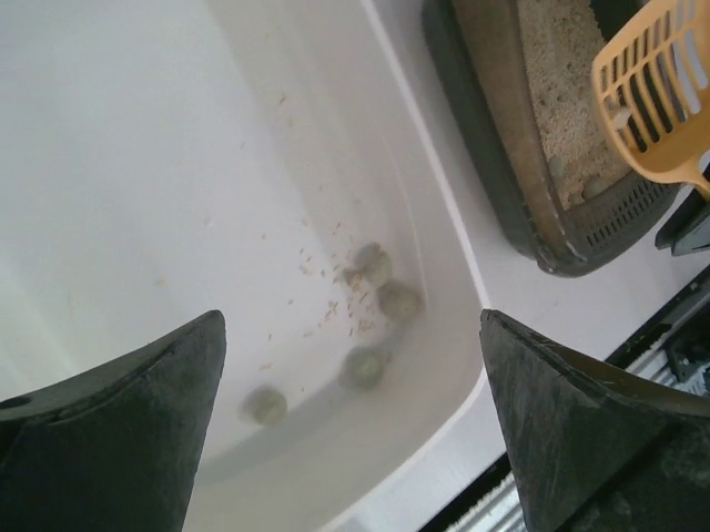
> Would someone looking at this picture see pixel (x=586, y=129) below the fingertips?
No.
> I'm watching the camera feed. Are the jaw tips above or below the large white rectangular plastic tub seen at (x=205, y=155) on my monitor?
Below.
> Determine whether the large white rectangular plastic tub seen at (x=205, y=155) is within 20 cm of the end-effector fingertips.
No.
